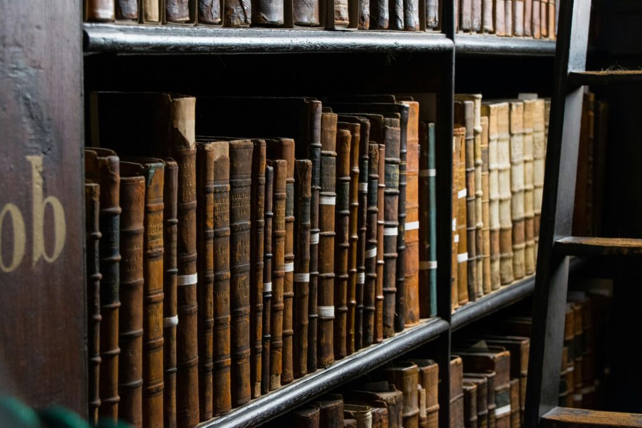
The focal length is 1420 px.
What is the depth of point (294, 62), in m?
2.50
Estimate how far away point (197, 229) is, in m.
1.83
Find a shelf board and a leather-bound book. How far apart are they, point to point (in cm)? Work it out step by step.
Shelf board: pixel (255, 41), depth ~ 186.2 cm
Leather-bound book: pixel (204, 272), depth ~ 184.3 cm
Difference across the image ~ 30.9 cm
Depth difference = 186.2 - 184.3 = 1.9 cm
Distance = sqrt(difference across the image**2 + depth difference**2) = sqrt(30.9**2 + 1.9**2) = 31.0 cm
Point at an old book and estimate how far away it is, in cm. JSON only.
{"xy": [110, 274], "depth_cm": 166.4}
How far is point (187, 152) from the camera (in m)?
1.78
